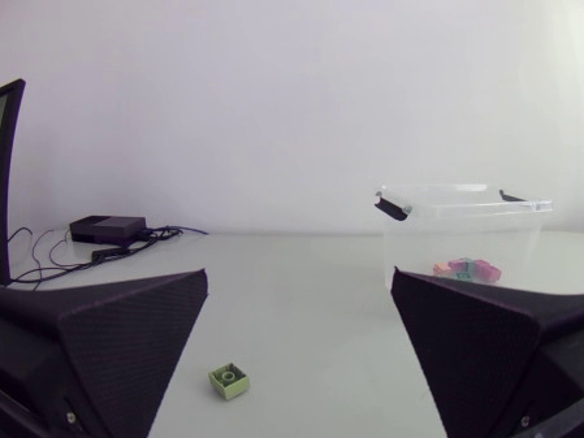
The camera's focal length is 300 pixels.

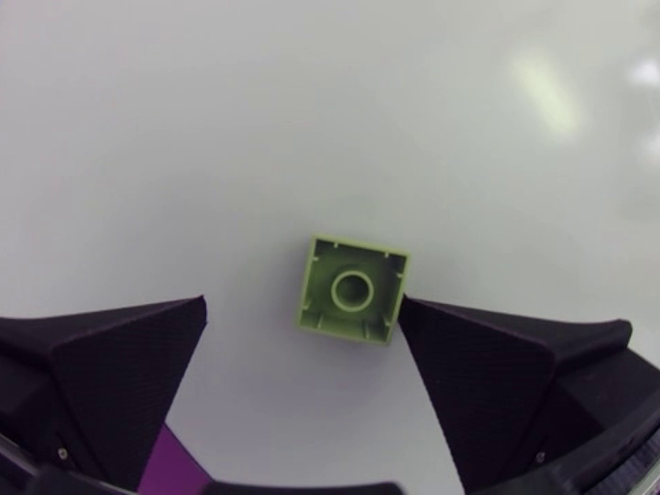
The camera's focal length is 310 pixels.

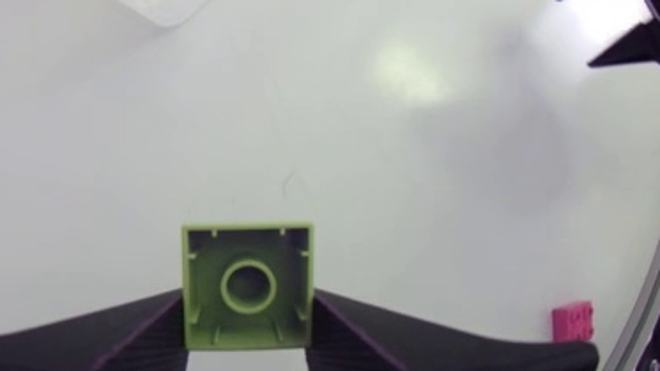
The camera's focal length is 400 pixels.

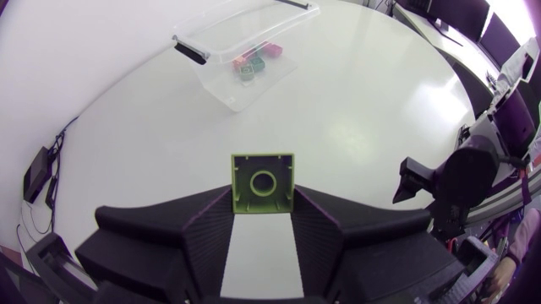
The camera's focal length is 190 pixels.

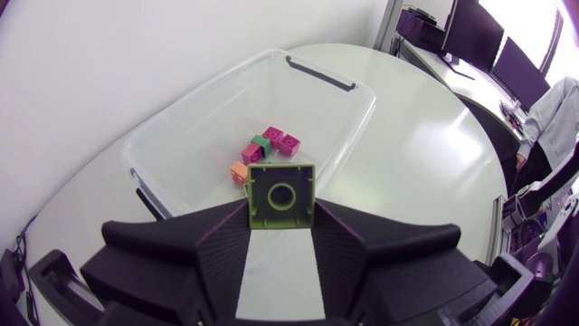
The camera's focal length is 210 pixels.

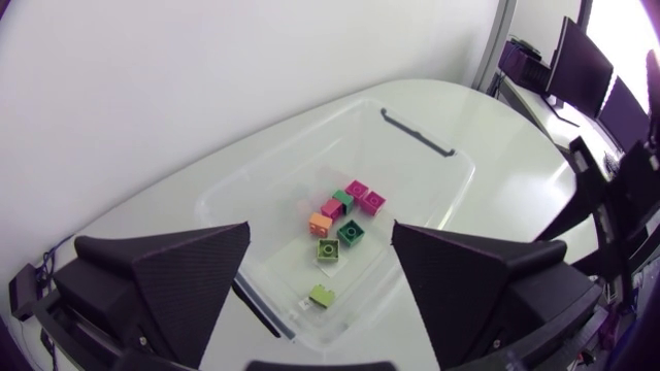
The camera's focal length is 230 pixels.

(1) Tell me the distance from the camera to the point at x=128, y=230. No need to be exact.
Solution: 35 cm.
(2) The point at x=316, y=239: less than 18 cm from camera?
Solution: No.
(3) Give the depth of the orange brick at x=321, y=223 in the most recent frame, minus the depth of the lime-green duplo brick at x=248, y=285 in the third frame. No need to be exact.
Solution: 25 cm.
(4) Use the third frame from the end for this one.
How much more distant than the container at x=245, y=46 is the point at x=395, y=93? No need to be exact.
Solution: 17 cm.
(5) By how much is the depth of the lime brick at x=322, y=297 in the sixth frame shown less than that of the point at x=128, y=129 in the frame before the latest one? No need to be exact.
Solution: 14 cm.
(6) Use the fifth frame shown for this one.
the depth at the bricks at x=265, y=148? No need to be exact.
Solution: 37 cm.
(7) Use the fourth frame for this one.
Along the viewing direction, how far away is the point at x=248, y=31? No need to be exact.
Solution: 46 cm.
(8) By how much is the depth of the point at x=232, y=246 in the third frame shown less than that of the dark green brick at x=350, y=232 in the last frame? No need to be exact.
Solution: 26 cm.
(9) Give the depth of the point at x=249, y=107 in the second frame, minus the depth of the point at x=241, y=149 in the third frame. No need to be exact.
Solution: -14 cm.
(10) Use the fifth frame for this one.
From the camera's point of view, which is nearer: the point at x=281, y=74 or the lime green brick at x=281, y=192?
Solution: The lime green brick at x=281, y=192.
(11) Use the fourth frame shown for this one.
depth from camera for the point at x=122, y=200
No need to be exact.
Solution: 32 cm.
